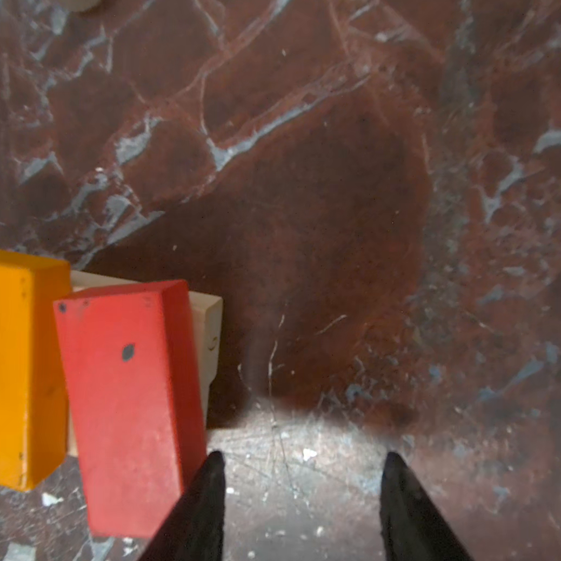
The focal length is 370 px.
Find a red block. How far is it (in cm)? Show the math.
Pixel: (123, 328)
Endpoints: (73, 419), (200, 401)
Size in pixels = √((200 − 73)² + (419 − 401)²) = 128 px
Real size ≈ 3.1 cm
Distance from the camera = focal length × real size / size in pixels = 370 × 3.1 / 128 = 9.0 cm
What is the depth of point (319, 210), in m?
0.106
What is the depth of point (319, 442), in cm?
11.5
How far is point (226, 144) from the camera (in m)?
0.108
